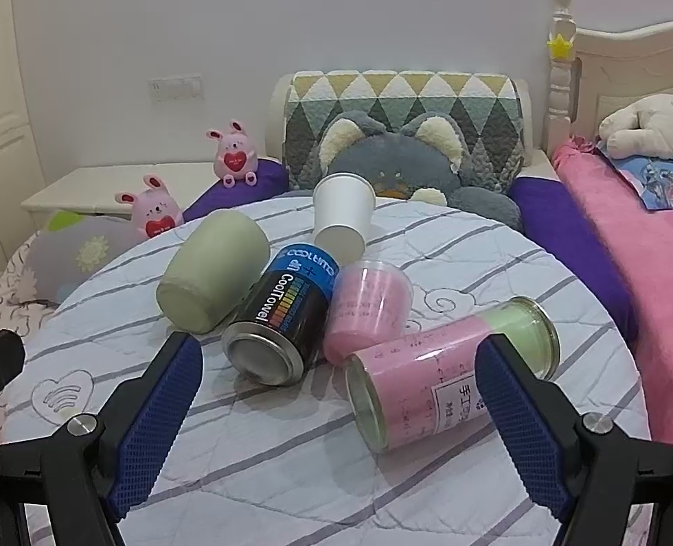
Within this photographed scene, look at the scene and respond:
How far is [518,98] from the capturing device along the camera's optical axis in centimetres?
101.3

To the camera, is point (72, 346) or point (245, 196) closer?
point (72, 346)

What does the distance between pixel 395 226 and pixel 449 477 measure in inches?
12.72

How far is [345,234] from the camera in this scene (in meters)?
0.419

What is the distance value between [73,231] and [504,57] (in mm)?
1418

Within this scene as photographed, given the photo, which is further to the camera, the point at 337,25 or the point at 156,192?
the point at 337,25

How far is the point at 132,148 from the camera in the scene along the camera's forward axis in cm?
154.4

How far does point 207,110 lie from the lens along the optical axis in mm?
1380

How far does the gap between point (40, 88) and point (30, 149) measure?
0.323m

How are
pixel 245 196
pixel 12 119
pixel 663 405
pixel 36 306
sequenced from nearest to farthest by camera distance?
pixel 663 405 → pixel 245 196 → pixel 36 306 → pixel 12 119

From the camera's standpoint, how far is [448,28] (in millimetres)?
1052

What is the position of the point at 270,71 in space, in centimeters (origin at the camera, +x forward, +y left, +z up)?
(124.9, 21.5, 64.8)

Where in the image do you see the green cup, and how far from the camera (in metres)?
[214,281], 0.348 metres

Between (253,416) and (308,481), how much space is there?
0.220ft

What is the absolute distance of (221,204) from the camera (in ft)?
3.044

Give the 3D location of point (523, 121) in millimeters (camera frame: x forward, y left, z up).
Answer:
(1004, -505, 398)

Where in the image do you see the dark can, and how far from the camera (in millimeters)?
(283,319), 291 millimeters

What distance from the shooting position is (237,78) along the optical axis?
1288 mm

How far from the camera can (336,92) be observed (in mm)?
1108
